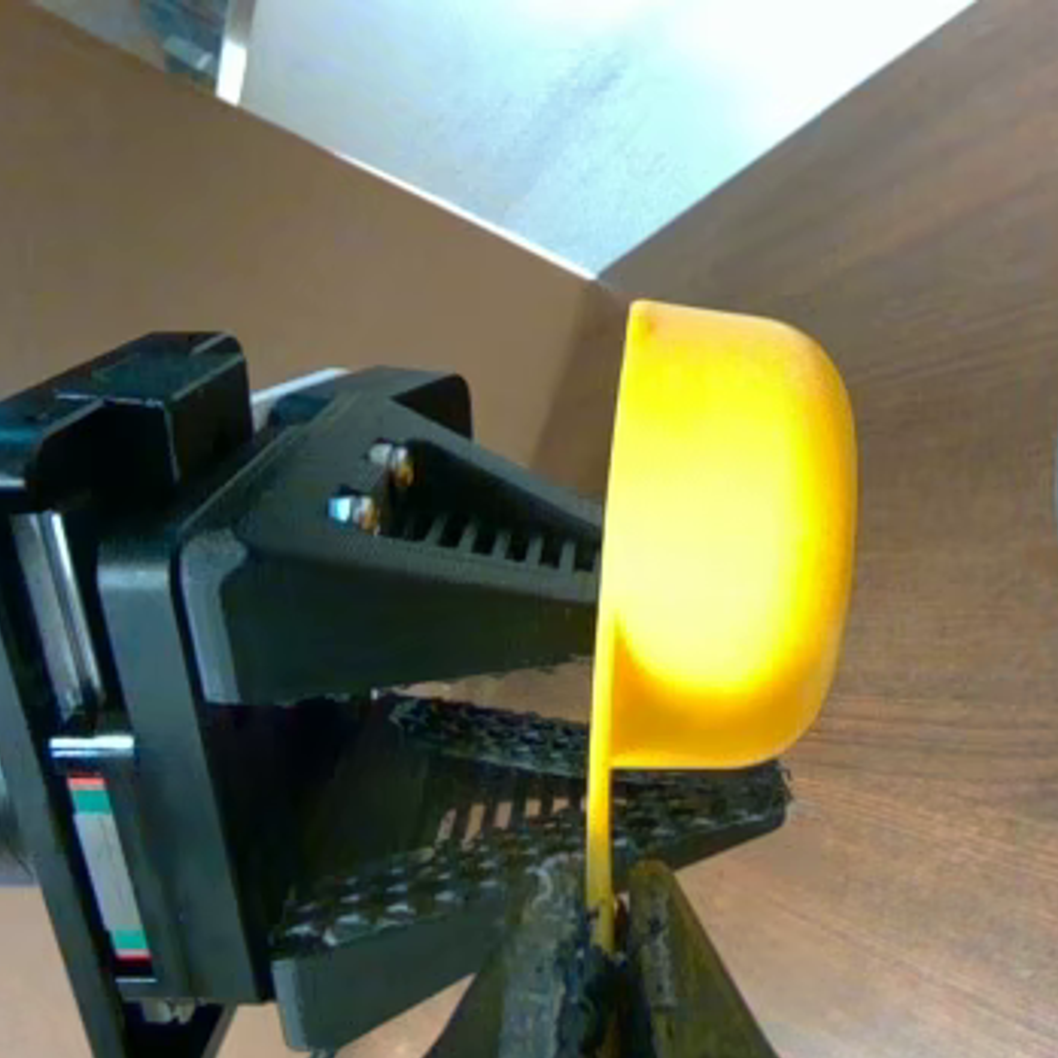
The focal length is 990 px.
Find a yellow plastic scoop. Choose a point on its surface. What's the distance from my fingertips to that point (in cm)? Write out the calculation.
Where the fingertips would meet: at (616, 907), depth ≈ 9.5 cm
Yellow plastic scoop: at (731, 481), depth ≈ 9.4 cm
Ahead = object depth − fingertip depth = 9.4 − 9.5 = -0.1 cm
Right of the fingertips ≈ 1.1 cm
Down from the fingertips ≈ -4.1 cm
Total distance = √(ahead² + right² + down²) = √((-0.1)² + 1.1² + (-4.1)²) = 4.2 cm
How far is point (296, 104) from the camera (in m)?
0.847
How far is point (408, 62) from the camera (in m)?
0.750
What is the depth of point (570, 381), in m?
0.953
